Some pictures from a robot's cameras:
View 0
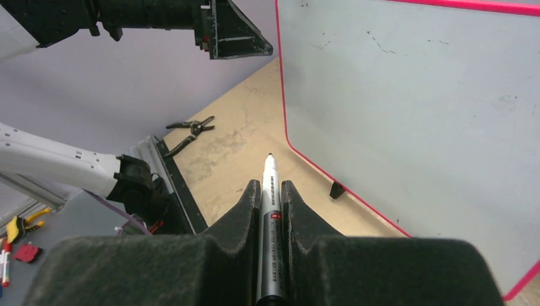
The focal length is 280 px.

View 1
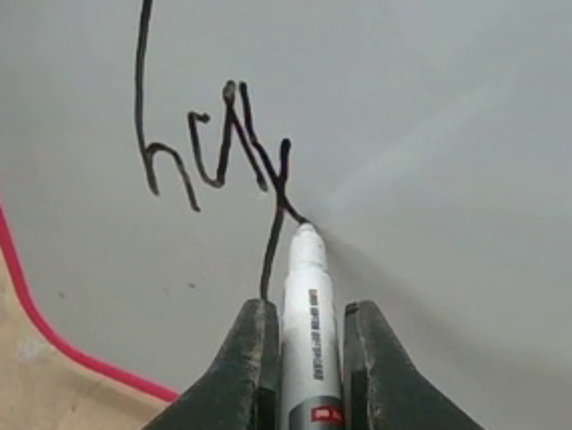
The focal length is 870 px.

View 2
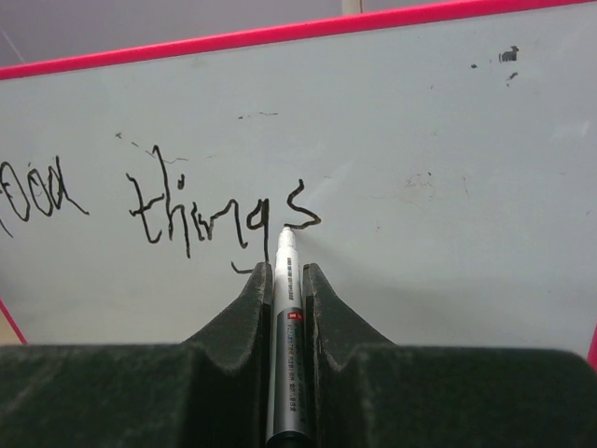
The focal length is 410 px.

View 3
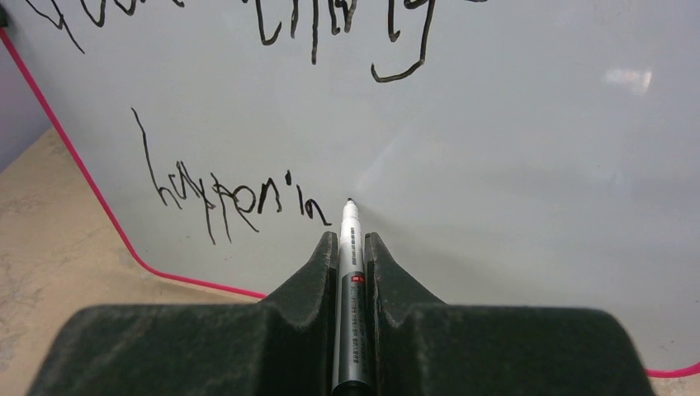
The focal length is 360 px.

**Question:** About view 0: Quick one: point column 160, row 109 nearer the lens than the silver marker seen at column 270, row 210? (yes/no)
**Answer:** No.

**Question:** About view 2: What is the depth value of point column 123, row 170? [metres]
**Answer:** Somewhere near 0.220 m.

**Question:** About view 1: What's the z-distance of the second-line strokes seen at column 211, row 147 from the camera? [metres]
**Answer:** Somewhere near 0.209 m.

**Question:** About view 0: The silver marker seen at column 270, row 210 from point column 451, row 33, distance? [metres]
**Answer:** It's about 0.239 m.

